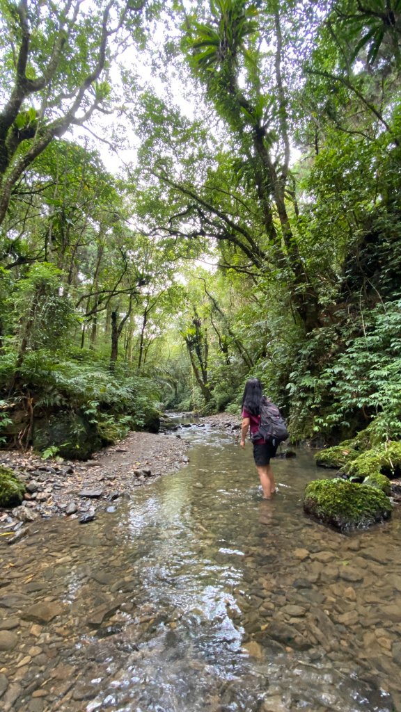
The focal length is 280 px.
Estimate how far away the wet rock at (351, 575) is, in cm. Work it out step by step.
Endpoints: (339, 570), (362, 578)
Real size: about 25.9 cm
Size in pixels = sqrt((362 - 339)^2 + (578 - 570)^2) = 24 px
Depth = focal length * real size / size in pixels = 280 * 25.9 / 24 = 302.2 cm
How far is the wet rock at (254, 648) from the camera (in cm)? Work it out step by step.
Endpoints: (243, 649), (262, 649)
Real size: about 14.8 cm
Size in pixels = 262 - 243 = 19 px
Depth = focal length * real size / size in pixels = 280 * 14.8 / 19 = 218.1 cm
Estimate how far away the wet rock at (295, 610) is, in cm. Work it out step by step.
Endpoints: (281, 610), (305, 612)
Real size: about 21.5 cm
Size in pixels = sqrt((305 - 281)^2 + (612 - 610)^2) = 24 px
Depth = focal length * real size / size in pixels = 280 * 21.5 / 24 = 250.8 cm
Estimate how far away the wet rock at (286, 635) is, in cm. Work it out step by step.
Endpoints: (267, 625), (310, 647)
Real size: about 38.5 cm
Size in pixels = sqrt((310 - 267)^2 + (647 - 625)^2) = 48 px
Depth = focal length * real size / size in pixels = 280 * 38.5 / 48 = 224.6 cm
